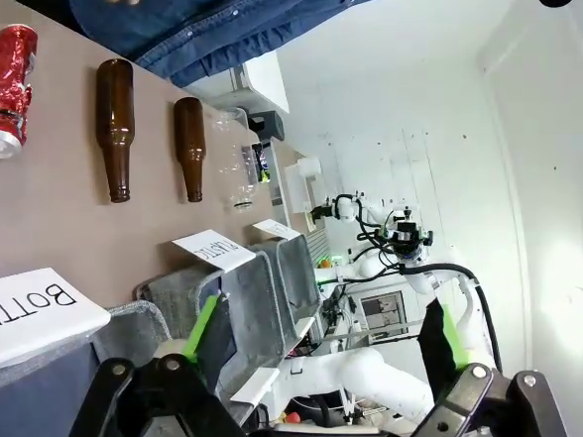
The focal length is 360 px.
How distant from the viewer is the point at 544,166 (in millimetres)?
2508

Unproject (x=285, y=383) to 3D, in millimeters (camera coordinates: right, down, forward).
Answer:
(-20, 454, 918)

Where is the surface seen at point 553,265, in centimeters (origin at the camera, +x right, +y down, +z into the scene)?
(240.3, 42.9, 267.0)

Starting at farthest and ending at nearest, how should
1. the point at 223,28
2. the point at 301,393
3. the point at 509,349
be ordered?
the point at 509,349, the point at 301,393, the point at 223,28

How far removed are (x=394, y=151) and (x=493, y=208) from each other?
1216mm

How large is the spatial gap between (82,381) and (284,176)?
1811 millimetres

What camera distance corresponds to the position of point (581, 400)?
2210 millimetres

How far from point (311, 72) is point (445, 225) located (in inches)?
82.12

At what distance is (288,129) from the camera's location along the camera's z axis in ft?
12.48

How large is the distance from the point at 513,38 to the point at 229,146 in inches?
109.75

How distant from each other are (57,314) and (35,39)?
27.4 centimetres

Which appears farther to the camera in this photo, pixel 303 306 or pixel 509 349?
pixel 509 349

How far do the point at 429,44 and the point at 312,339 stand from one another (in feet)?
8.91

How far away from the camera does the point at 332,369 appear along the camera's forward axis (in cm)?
90.5

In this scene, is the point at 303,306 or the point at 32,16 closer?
the point at 32,16

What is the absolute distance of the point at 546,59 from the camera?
1.98 meters

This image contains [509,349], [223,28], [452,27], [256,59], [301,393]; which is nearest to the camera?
[223,28]

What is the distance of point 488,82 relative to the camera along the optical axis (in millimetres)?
3103

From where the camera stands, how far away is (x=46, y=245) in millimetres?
319

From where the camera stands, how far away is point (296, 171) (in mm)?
2301

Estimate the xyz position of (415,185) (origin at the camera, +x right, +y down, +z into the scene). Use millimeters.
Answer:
(1282, -338, 3553)

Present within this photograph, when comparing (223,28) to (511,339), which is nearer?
(223,28)

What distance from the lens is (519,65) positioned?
240.9 cm
